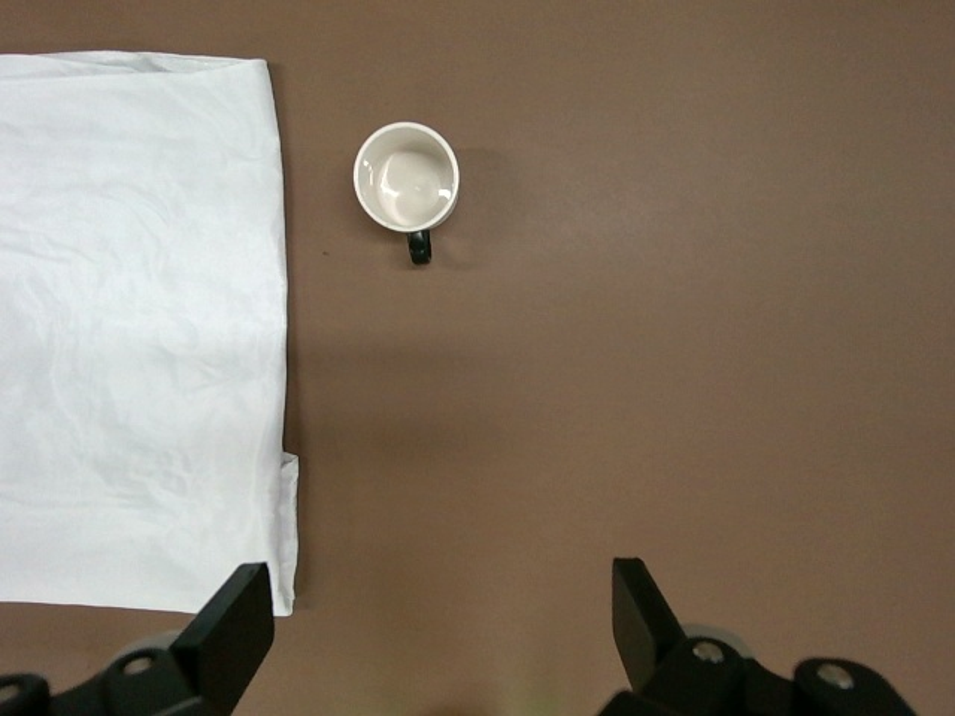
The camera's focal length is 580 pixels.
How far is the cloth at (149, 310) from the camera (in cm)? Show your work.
Real span ≈ 59.5 cm
Opposite edges: (149, 54), (149, 607)
Span in the image = 607 − 54 = 553 px
Depth = focal length × real span / span in the image = 580 × 59.5 / 553 = 62.4 cm
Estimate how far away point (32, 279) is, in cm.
60.5
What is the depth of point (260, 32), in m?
0.577
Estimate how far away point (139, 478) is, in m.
0.628
